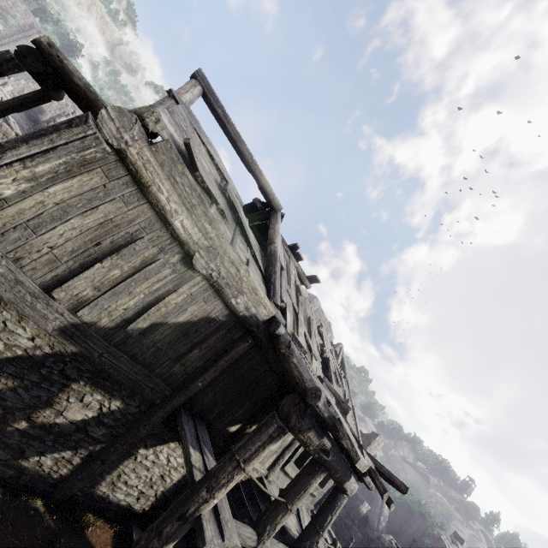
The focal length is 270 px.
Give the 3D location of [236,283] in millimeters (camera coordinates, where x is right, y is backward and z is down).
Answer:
(-803, -5910, 212)

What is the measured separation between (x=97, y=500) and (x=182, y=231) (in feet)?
19.7

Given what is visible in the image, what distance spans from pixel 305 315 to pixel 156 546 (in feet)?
22.6

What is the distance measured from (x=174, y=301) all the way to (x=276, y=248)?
162 inches

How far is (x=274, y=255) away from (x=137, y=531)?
291 inches

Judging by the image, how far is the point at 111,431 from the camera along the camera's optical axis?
18.0 feet

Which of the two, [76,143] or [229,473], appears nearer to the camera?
[76,143]

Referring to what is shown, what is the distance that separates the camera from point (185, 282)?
5348 millimetres

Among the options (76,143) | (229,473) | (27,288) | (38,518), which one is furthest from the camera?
(38,518)

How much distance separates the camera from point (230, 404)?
22.8 feet

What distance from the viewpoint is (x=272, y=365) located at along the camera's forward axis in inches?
283

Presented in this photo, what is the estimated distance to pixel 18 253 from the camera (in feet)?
12.8

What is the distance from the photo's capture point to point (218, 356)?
6.30 m

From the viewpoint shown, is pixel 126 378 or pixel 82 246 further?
pixel 126 378

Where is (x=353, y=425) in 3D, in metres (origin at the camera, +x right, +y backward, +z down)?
(3.38, -11.69, 6.45)

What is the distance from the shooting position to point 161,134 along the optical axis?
455cm

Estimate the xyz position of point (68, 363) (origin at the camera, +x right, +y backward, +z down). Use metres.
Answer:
(-3.48, -4.65, 1.52)

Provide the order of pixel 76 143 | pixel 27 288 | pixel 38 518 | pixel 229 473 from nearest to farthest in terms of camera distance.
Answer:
pixel 76 143 → pixel 27 288 → pixel 229 473 → pixel 38 518

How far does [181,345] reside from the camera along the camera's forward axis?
5758 millimetres

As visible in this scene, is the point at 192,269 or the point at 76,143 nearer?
the point at 76,143

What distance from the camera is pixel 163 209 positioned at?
4625 mm

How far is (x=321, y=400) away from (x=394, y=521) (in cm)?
3667

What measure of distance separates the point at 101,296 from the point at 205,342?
7.58ft
